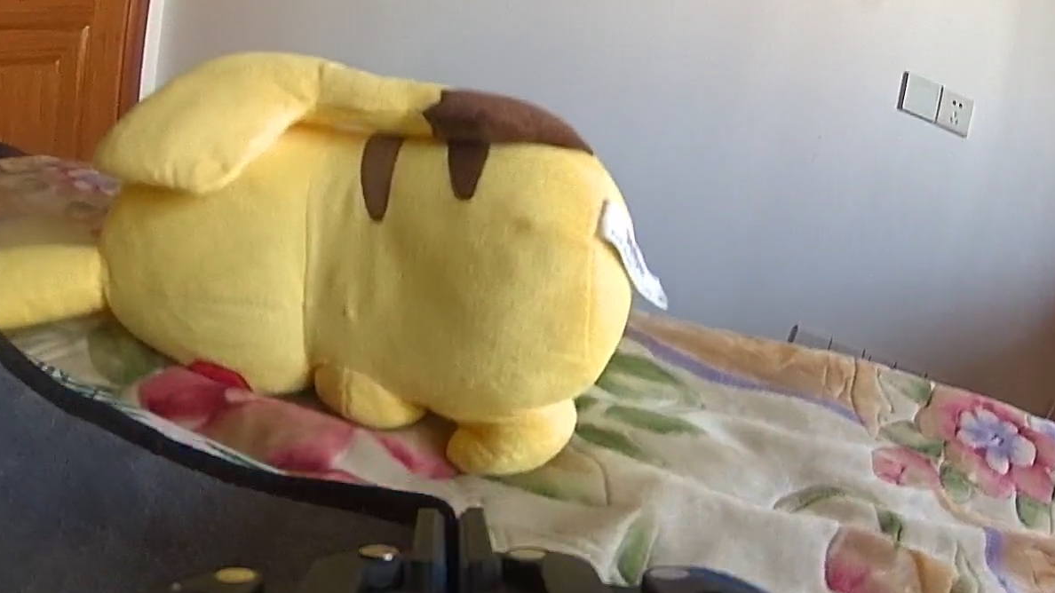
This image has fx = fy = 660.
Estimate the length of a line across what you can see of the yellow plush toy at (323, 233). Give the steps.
Real span ~ 20.4 cm
Opposite edges: (274, 394), (373, 76)
Apparent span = sqrt((373 - 274)**2 + (394 - 76)**2) = 333 px
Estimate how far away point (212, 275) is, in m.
0.371
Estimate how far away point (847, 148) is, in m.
1.026
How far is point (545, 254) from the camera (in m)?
0.334
